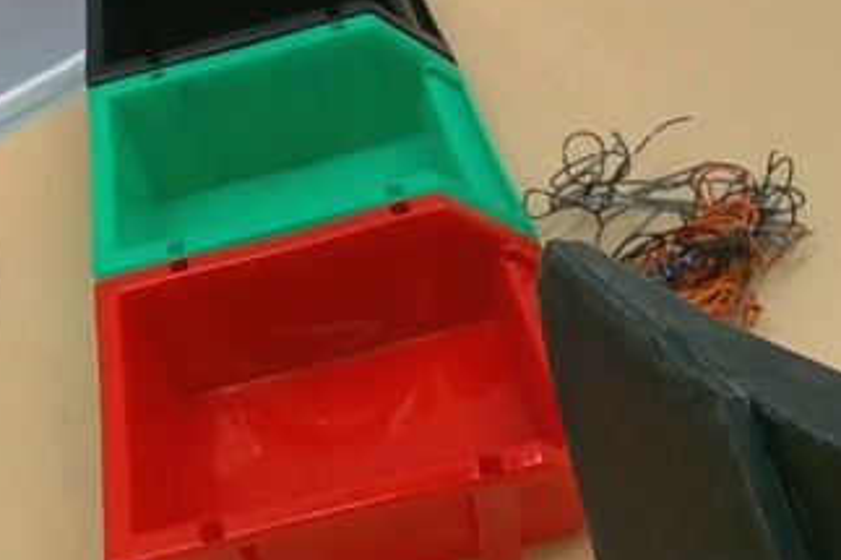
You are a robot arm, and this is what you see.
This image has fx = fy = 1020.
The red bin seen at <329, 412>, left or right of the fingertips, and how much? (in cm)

1.9 centimetres to the right

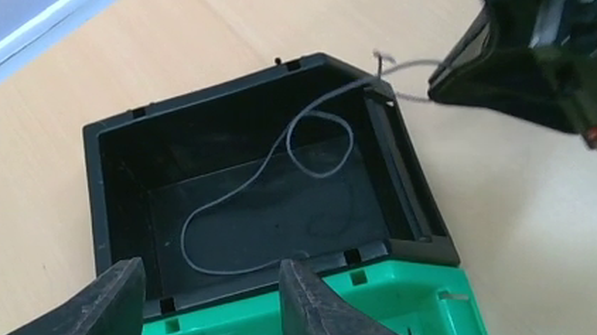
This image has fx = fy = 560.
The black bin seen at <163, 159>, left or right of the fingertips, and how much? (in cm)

3.6 centimetres to the left

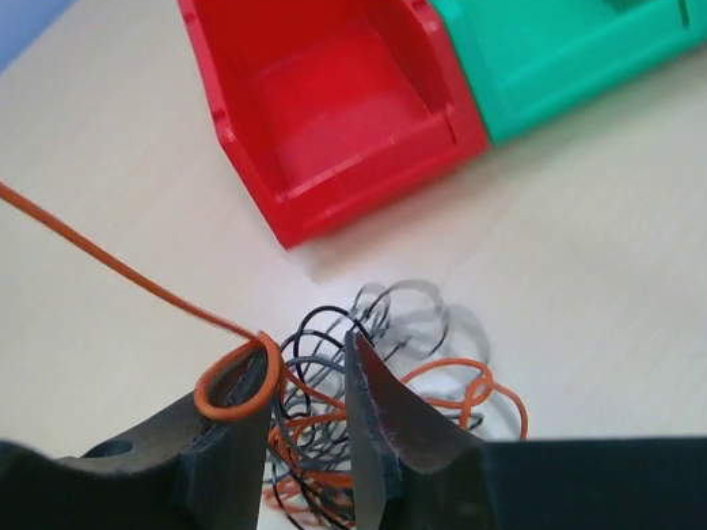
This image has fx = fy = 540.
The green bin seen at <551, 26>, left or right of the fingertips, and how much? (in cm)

14.3 centimetres to the right

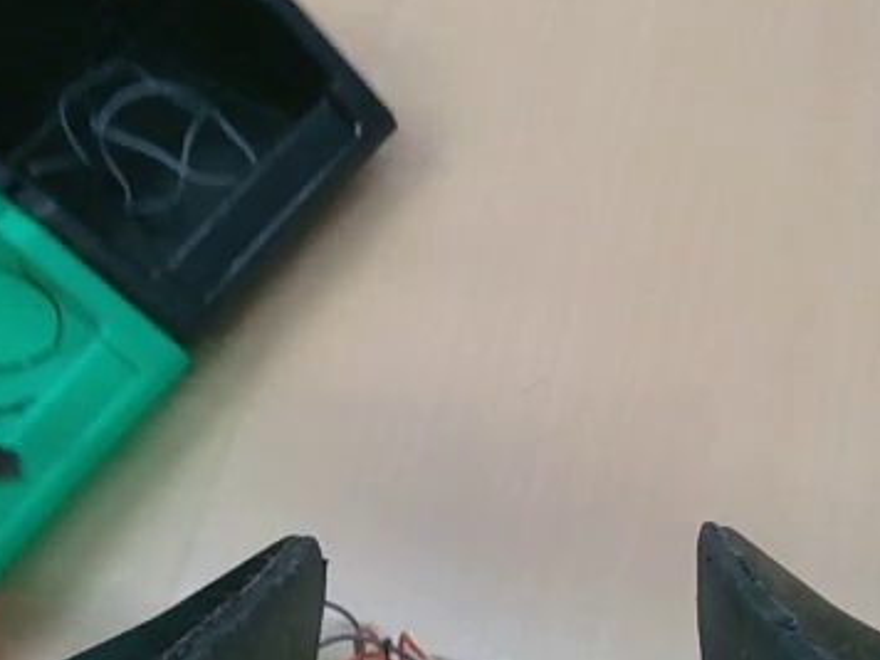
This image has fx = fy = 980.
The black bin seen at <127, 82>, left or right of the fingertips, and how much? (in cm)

18.4 centimetres to the left

